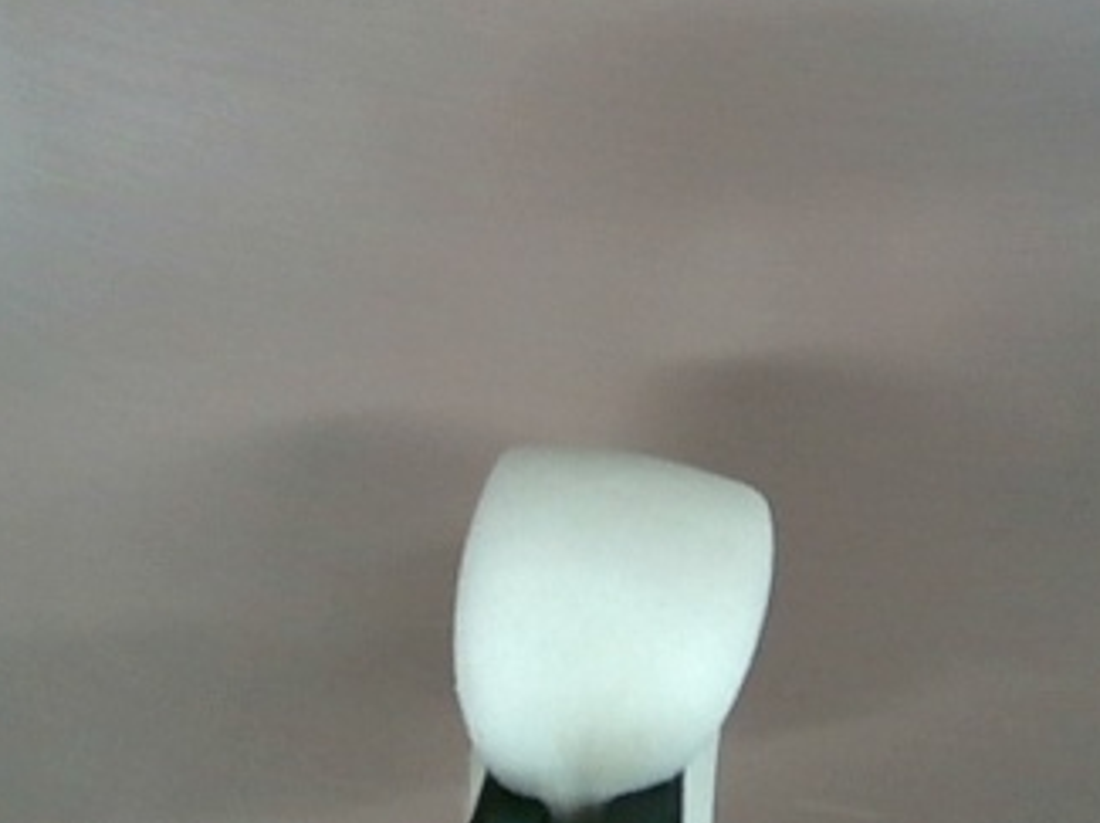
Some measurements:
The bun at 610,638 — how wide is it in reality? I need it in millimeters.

33 millimeters

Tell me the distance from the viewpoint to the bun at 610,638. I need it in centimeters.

13.7 centimeters

